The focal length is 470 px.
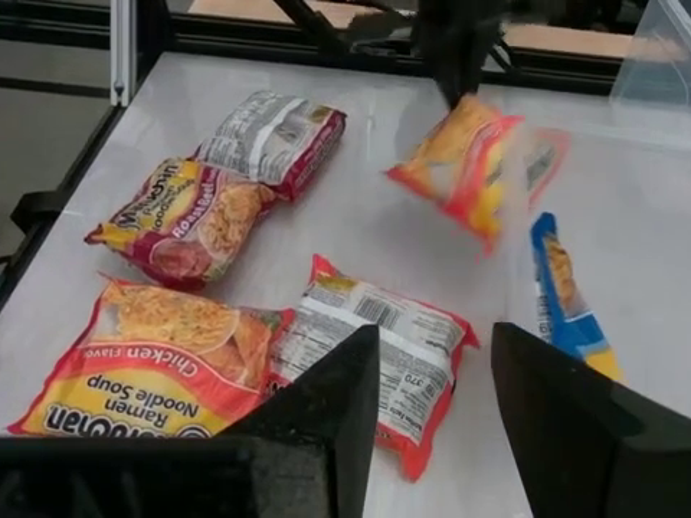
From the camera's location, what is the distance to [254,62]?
58.8cm

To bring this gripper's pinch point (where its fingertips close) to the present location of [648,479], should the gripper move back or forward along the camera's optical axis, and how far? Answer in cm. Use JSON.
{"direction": "back", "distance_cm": 5.9}

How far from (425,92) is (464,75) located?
17.9cm

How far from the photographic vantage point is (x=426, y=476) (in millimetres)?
296

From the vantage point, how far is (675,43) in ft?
1.34

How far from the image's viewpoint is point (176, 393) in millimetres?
293

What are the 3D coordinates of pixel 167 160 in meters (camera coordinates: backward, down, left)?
(-0.429, -0.088, 0.157)

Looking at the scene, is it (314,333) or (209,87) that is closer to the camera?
(314,333)

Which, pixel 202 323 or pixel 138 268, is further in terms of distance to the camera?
pixel 138 268

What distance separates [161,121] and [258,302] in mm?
256

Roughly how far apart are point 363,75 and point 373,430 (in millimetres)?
554

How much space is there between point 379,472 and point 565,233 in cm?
28.2

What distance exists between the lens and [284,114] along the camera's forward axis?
0.45 m

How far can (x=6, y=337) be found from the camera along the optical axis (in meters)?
0.35

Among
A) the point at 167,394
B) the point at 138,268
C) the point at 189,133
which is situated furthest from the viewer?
the point at 189,133

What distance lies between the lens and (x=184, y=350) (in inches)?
12.17

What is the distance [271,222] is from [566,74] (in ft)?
1.43

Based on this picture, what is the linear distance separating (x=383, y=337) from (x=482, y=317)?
9.9 cm

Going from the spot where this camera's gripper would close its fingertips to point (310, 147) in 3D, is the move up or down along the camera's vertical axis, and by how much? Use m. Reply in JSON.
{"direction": "up", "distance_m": 0.124}

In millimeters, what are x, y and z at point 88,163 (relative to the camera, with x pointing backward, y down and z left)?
(-467, -92, 244)

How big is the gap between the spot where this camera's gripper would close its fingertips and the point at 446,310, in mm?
275

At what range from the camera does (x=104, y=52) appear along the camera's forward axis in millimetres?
599

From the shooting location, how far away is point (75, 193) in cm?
43.8

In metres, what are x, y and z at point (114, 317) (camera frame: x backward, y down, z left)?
(-0.318, 0.038, 0.150)

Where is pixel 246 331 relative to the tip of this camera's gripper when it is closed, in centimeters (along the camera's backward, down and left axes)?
(-20.8, 2.9, 8.6)

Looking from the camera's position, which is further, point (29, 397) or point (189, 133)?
point (189, 133)

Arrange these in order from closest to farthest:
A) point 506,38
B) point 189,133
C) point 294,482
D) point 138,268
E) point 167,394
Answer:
point 294,482
point 167,394
point 138,268
point 189,133
point 506,38
